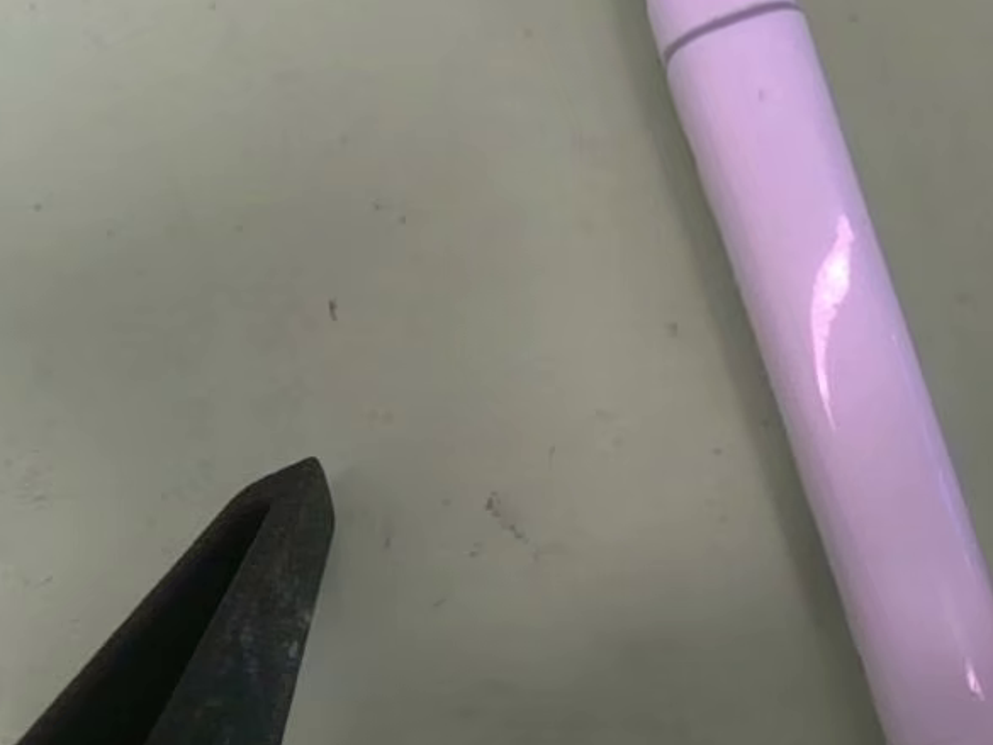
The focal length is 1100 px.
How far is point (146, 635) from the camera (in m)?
0.09
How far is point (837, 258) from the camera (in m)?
0.11
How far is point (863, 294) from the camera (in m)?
0.11
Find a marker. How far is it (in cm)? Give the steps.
Location: (752, 97)
Edges: (809, 501), (948, 455)
Apparent size = √((948 - 809)² + (501 - 455)²) = 146 px
True size ≈ 1.5 cm
Distance from the camera = focal length × true size / apparent size = 1100 × 1.5 / 146 = 11.3 cm
